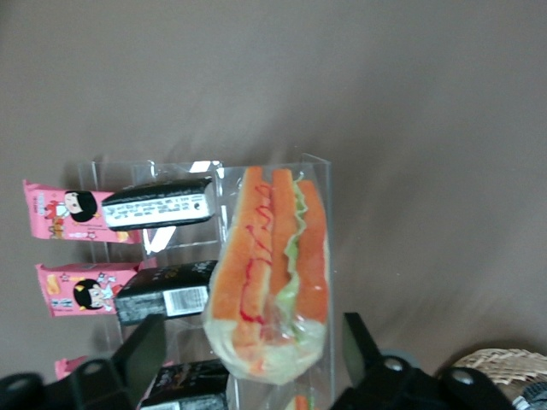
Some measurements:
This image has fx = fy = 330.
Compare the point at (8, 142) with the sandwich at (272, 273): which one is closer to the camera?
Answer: the sandwich at (272, 273)
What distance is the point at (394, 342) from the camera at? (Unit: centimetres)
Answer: around 40.9 centimetres
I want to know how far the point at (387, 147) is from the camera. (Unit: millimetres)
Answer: around 365 millimetres
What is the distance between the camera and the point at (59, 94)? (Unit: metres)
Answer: around 0.356 metres
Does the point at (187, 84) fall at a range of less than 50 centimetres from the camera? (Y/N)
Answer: Y
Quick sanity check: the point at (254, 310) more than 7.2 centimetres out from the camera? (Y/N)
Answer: Y
